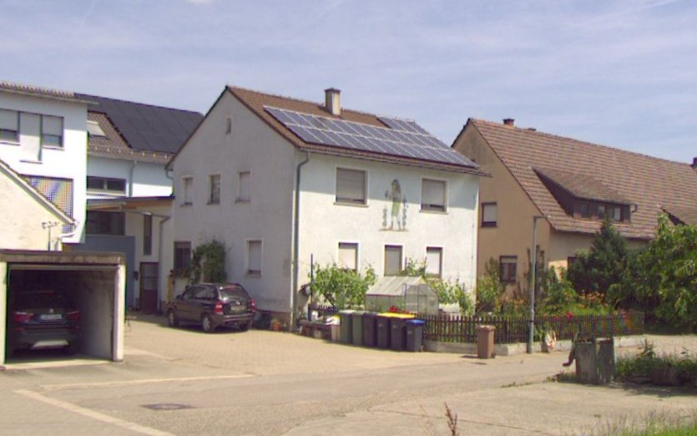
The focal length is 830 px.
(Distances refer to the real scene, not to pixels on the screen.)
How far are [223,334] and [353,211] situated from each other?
720cm

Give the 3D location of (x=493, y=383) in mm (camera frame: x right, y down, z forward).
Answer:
(3063, 3376, 17388)

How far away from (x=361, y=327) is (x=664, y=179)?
35.4 metres

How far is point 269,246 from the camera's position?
3135 centimetres

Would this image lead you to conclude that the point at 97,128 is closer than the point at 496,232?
Yes

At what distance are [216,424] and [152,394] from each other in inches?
141

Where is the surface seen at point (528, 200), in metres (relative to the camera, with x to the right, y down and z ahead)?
(9.11, -0.81, 42.49)

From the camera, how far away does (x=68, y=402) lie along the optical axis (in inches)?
543

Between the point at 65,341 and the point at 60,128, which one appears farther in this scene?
the point at 60,128

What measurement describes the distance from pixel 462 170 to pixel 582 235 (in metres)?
9.88

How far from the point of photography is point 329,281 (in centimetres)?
3016

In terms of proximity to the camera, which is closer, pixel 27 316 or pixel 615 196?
pixel 27 316

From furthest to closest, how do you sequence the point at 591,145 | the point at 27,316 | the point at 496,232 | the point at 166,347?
the point at 591,145 → the point at 496,232 → the point at 166,347 → the point at 27,316

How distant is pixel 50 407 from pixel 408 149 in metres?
23.6

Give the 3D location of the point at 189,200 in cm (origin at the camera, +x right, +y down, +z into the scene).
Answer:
(-694, -69, 3609)

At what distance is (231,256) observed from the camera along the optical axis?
3316 centimetres

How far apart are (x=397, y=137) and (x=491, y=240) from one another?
413 inches

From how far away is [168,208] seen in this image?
37.0 meters

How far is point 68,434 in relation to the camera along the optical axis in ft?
34.9

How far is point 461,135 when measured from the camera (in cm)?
4572

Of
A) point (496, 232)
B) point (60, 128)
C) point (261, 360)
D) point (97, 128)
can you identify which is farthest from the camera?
point (496, 232)

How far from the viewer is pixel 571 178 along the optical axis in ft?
149

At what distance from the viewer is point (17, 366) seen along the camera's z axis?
1769cm
